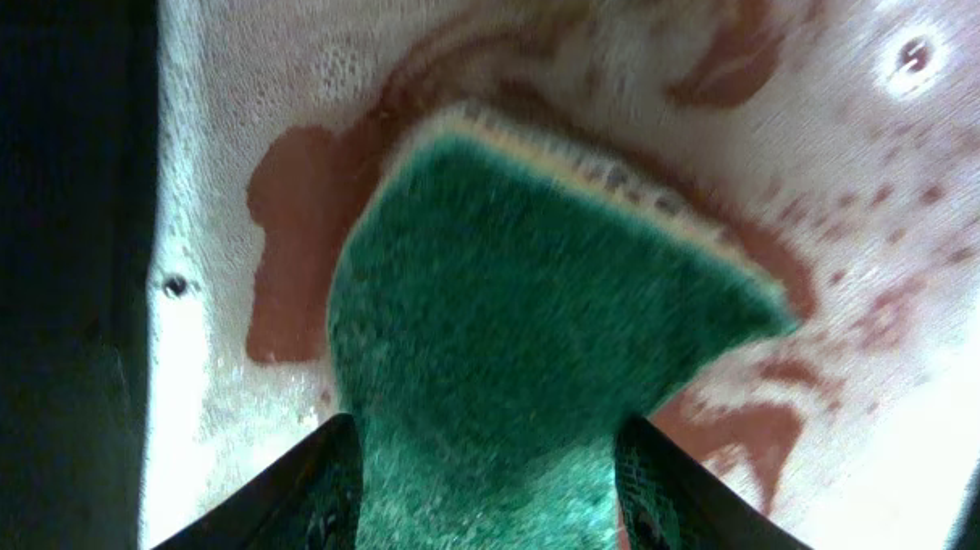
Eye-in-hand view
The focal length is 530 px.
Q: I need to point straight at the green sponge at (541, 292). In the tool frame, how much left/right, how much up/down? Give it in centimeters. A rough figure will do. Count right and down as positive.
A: [1, -3]
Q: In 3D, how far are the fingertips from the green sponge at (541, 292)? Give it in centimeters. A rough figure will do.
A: 3
